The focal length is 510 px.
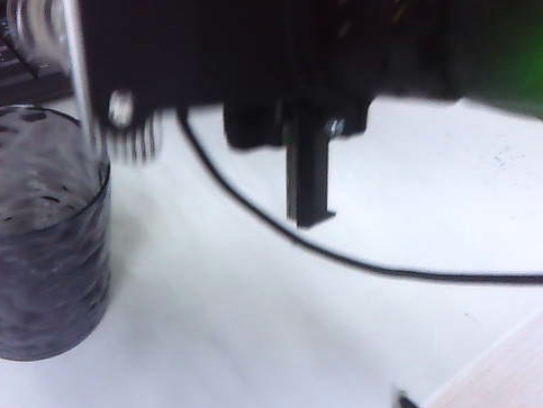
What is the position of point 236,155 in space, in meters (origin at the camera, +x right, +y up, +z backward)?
(-0.026, 0.036, -0.378)

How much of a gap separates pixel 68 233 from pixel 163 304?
0.331 feet

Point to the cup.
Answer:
[8,232]

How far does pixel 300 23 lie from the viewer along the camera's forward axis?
6.23 inches

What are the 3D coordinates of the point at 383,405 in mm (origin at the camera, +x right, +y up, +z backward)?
(59, -106, -269)

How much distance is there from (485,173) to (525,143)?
74 millimetres

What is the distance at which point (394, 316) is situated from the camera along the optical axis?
0.31m

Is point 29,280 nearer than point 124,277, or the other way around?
point 29,280

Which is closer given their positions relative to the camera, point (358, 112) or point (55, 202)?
point (358, 112)

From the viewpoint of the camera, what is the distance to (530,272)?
0.36 m

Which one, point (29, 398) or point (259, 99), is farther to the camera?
point (29, 398)

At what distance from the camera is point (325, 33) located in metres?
0.16

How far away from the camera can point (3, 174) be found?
0.24 m

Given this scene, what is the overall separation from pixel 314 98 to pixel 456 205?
250 mm

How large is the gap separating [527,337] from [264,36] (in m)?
0.27

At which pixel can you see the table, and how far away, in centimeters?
(250, 351), 27.2 centimeters

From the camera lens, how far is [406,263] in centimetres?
34.0

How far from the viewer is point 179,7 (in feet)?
0.44

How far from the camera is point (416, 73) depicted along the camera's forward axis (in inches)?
6.02
